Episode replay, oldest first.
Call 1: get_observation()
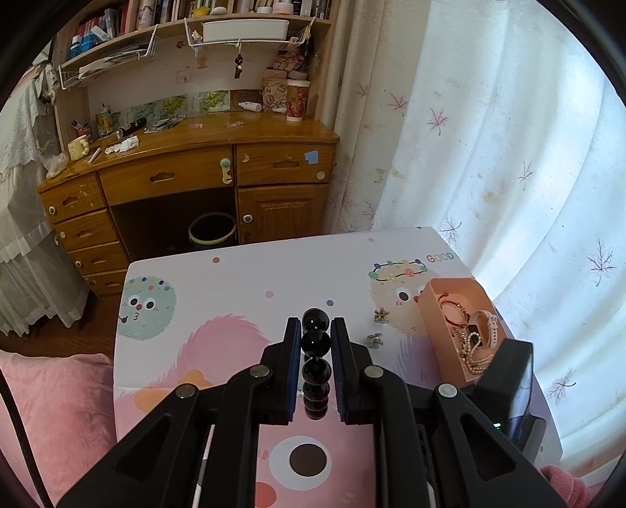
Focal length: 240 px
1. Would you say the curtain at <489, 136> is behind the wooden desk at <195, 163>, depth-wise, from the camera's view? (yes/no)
No
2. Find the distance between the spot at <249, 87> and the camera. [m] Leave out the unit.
0.945
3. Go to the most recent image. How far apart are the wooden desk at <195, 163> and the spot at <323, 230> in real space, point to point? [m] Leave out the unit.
0.582
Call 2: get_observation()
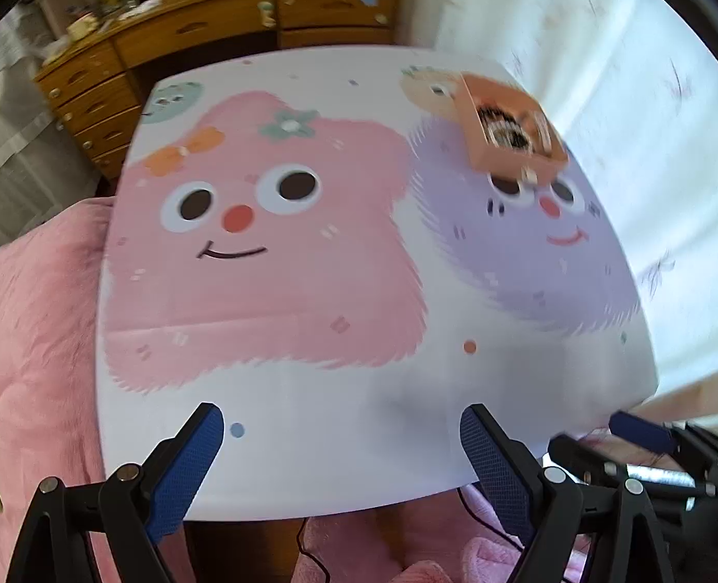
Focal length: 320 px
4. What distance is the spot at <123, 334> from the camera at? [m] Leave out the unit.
0.248
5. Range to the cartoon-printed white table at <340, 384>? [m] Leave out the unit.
0.252
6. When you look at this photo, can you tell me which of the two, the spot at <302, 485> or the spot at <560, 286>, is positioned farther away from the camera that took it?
spot at <560, 286>
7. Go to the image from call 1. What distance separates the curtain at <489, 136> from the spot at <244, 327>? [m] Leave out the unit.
0.533
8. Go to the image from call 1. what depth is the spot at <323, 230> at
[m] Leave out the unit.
1.019
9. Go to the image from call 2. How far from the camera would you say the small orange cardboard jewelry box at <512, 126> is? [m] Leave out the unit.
0.358
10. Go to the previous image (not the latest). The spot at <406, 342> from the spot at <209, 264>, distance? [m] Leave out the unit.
0.332
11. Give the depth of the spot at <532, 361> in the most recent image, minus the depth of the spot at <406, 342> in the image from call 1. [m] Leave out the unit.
-0.046
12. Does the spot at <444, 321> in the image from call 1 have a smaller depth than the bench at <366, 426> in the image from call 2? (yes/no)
No
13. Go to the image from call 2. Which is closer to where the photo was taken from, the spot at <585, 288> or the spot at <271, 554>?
spot at <585, 288>
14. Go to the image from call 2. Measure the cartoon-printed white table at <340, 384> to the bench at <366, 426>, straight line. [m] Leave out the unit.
0.041
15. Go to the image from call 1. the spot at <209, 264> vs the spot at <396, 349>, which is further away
spot at <209, 264>
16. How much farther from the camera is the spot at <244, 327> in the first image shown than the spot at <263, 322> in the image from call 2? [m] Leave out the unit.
0.041
